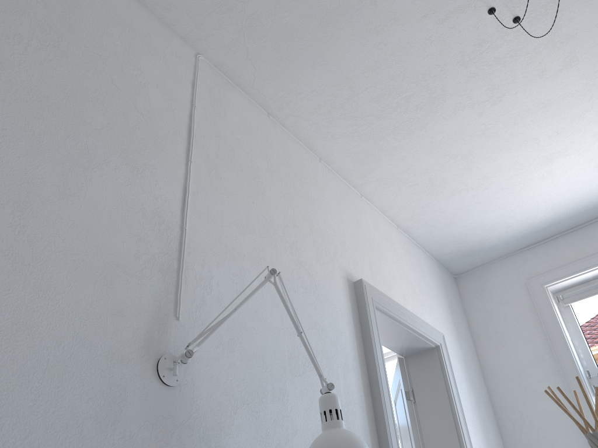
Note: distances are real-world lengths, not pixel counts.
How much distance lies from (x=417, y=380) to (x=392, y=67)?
5.99 ft

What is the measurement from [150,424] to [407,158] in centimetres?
220

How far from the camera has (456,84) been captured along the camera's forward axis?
2.64m

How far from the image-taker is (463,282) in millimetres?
4134

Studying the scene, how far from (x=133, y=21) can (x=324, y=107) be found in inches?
40.6

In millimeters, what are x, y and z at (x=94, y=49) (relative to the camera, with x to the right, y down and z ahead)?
(-715, -626, 1809)

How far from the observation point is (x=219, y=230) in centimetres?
194

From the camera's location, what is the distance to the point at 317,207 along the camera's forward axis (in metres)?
2.71

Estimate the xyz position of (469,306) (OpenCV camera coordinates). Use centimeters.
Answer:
(132, 61, 401)

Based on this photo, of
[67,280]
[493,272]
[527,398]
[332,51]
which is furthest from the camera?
[493,272]

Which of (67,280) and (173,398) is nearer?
(67,280)

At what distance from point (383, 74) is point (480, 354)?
89.8 inches

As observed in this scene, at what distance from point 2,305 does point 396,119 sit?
7.09 feet

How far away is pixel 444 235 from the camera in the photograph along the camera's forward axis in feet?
12.2

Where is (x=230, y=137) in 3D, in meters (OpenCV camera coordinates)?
(-0.30, -0.40, 2.30)

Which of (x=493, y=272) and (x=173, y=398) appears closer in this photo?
(x=173, y=398)

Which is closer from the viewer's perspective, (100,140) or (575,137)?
(100,140)

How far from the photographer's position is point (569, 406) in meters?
3.29

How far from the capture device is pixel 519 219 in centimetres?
363

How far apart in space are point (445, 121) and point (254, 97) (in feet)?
3.46

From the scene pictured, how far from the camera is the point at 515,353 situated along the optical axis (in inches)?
143

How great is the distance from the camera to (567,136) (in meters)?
3.00

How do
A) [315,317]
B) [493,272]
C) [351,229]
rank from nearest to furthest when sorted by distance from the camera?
[315,317] → [351,229] → [493,272]
